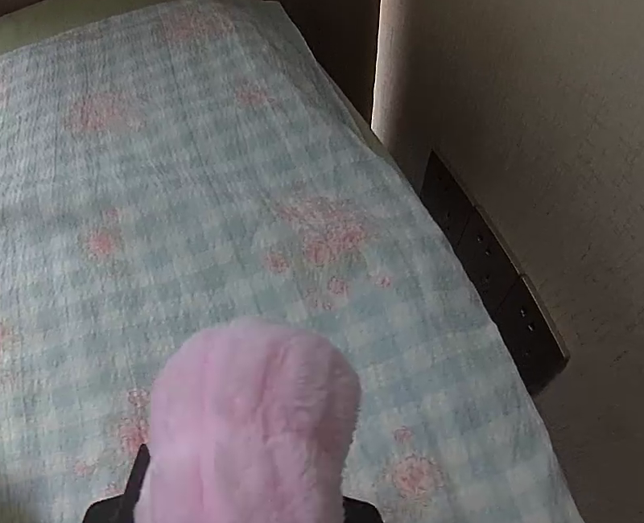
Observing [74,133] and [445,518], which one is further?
[74,133]

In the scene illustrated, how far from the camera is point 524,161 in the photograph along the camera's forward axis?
0.404m

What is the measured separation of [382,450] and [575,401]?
0.974 feet

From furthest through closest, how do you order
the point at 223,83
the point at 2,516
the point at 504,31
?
1. the point at 504,31
2. the point at 223,83
3. the point at 2,516

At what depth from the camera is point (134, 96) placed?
0.271 meters

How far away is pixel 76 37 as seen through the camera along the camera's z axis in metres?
0.318

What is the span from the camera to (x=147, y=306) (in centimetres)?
19.2

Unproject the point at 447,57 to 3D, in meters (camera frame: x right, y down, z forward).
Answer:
(0.135, -0.210, 0.466)

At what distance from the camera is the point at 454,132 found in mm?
490

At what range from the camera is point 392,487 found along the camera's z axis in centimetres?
15.4

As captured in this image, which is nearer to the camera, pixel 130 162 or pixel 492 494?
pixel 492 494

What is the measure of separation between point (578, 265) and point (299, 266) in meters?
0.271

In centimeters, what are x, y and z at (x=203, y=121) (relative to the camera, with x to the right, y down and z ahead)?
(-6.2, -7.8, 25.6)

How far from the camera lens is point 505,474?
0.156 metres

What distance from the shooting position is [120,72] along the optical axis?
287 millimetres

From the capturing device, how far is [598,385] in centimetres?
34.9

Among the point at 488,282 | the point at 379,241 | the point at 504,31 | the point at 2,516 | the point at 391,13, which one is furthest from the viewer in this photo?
the point at 391,13

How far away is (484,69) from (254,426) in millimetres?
433

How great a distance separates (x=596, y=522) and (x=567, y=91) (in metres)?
0.359

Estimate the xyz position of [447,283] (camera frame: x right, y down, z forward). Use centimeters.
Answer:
(5.2, 0.8, 19.9)

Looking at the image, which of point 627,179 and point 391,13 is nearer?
point 627,179

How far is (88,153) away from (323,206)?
0.434 feet

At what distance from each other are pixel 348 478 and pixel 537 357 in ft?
1.049
